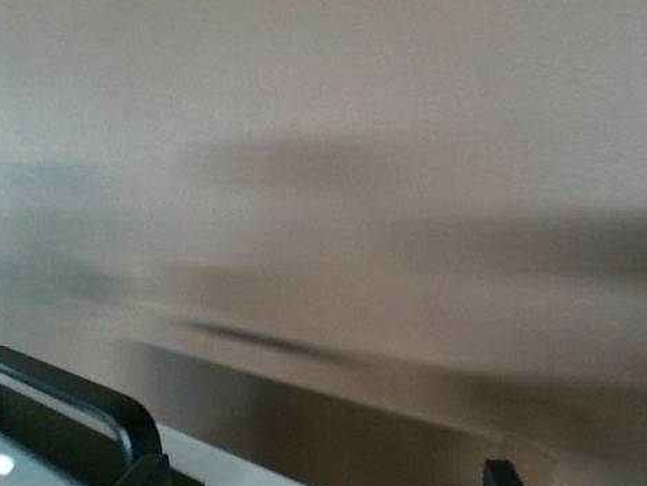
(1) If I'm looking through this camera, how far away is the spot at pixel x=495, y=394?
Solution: 26.2 cm
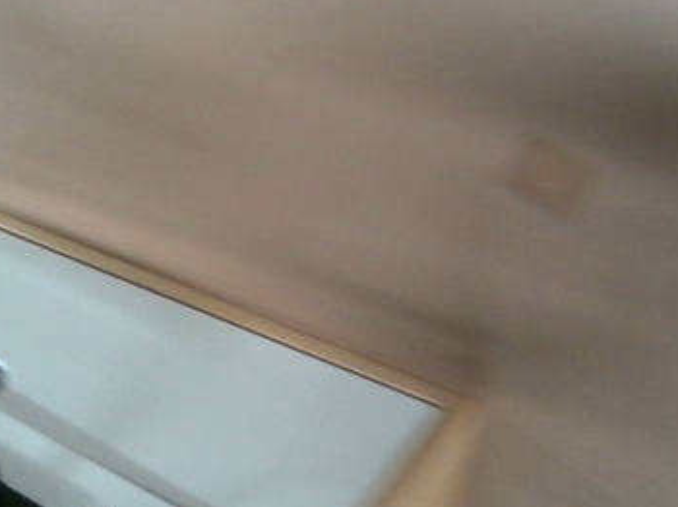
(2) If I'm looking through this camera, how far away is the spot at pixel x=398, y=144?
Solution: 28.2 cm
